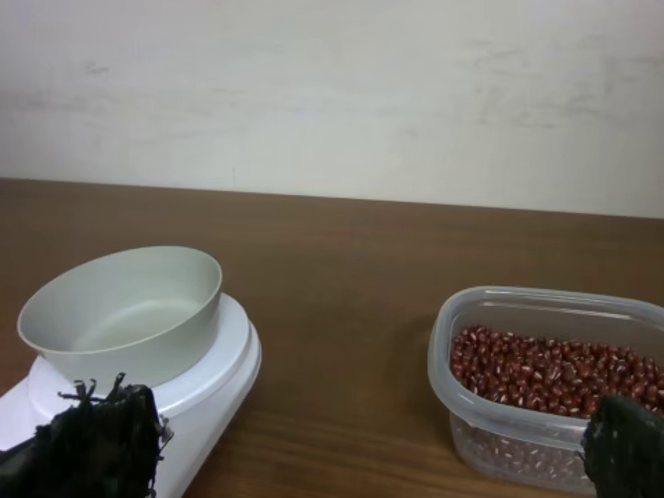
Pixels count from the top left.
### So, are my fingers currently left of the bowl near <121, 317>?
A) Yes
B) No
B

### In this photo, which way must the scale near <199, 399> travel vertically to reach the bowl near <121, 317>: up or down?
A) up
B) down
A

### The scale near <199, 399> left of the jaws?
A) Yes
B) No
A

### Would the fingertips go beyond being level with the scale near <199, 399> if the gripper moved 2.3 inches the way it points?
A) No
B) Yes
A

